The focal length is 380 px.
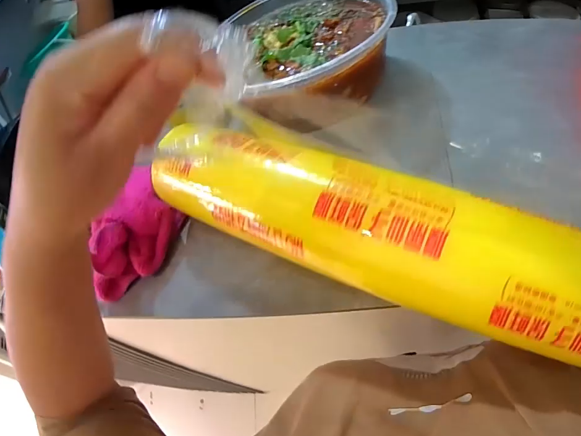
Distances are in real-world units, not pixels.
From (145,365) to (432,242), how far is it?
3.621ft

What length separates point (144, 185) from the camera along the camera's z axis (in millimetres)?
385

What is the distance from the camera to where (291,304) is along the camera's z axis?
1.051 feet

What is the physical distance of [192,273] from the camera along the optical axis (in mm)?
374

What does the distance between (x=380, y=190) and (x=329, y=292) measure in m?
0.113

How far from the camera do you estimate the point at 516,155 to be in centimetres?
31.0

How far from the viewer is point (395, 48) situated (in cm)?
45.1

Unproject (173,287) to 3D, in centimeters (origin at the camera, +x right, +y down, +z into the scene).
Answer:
(-12.4, 6.8, 37.6)

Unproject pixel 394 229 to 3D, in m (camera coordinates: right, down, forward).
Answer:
(0.062, 0.007, 0.222)

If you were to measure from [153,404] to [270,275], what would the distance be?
1.592m

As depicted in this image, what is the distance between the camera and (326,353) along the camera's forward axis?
5.492 feet

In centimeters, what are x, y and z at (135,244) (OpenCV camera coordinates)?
(-16.7, 2.6, 37.7)

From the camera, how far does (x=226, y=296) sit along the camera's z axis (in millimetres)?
348

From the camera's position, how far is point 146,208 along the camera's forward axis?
1.232 ft

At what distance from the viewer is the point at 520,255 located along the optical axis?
18.1 cm

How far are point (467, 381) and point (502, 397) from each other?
0.035 m
